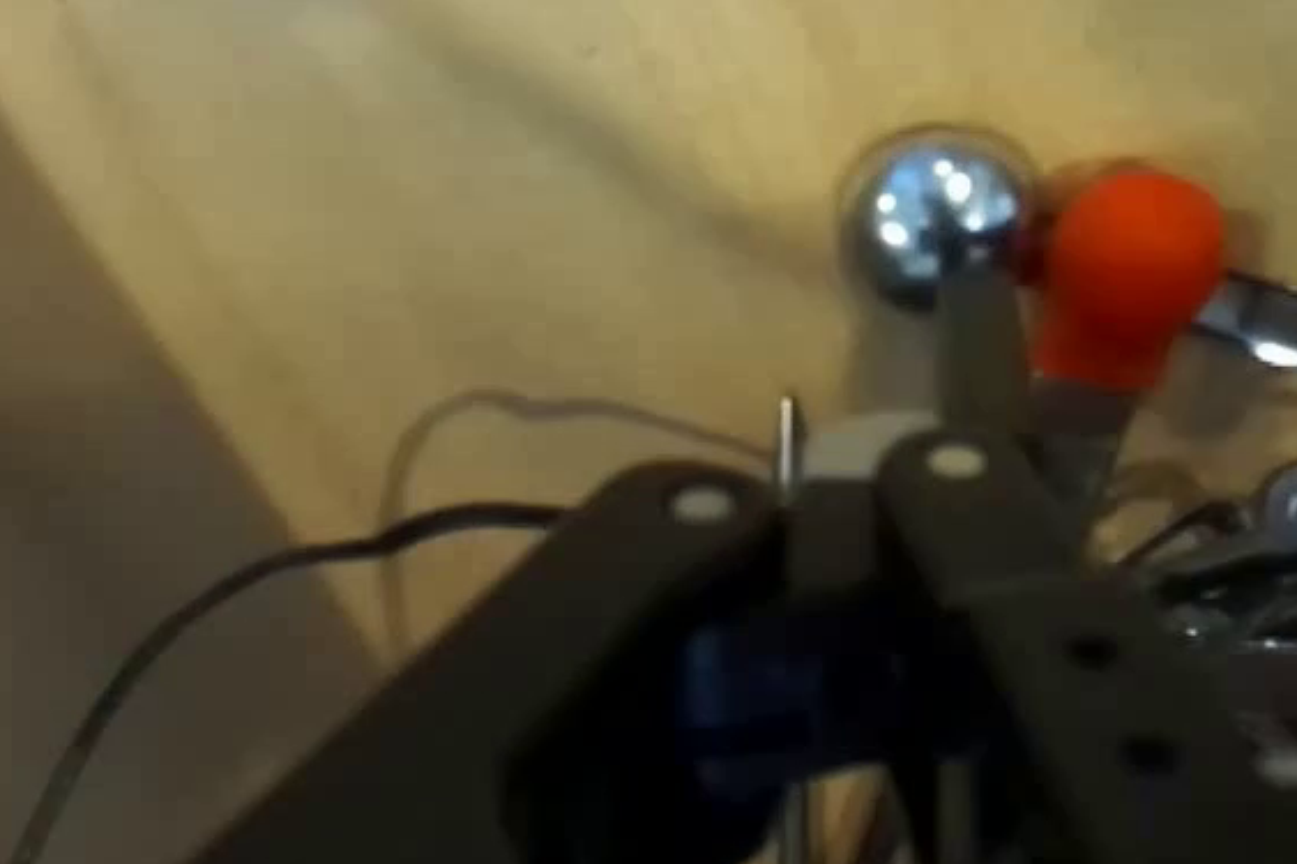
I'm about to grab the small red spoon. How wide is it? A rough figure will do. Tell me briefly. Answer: Probably around 2 cm.
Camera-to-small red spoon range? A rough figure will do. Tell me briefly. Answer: Approximately 18 cm.
